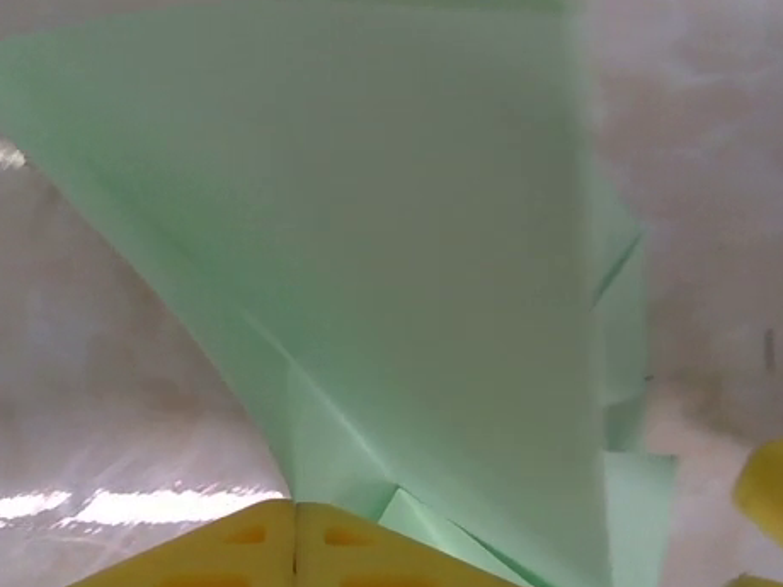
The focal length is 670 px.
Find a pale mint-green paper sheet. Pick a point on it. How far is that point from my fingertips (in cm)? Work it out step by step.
Where the fingertips would meet: pixel (297, 536), depth ≈ 9.4 cm
Pale mint-green paper sheet: pixel (346, 176), depth ≈ 11.8 cm
Forward = object depth − fingertip depth = 11.8 − 9.4 = 2.4 cm
Right of the fingertips ≈ 0.9 cm
Down from the fingertips ≈ -5.5 cm
Distance = √(forward² + right² + down²) = √(2.4² + 0.9² + (-5.5)²) = 6.1 cm
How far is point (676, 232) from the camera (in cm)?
13.5
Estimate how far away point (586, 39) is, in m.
0.121
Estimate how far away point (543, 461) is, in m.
0.140
